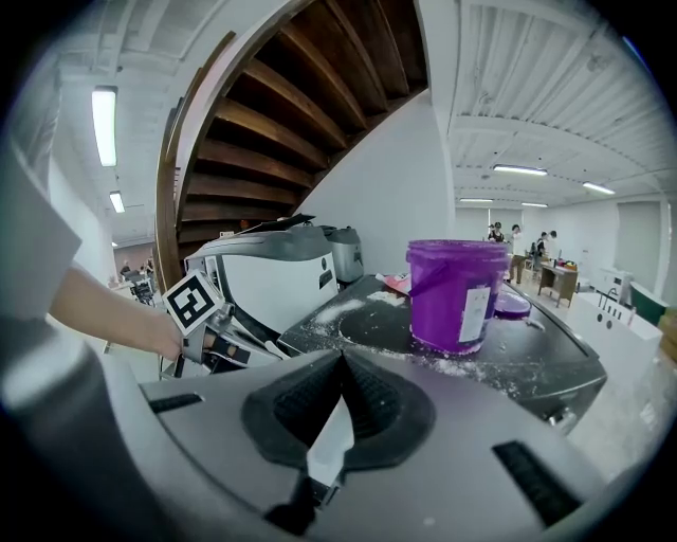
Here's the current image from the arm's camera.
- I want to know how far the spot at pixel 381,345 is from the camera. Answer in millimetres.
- 247 mm.
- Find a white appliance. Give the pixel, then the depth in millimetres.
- 277,277, 491 mm
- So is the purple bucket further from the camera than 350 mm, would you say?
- No.
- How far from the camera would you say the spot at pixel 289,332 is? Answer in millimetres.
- 298 mm.
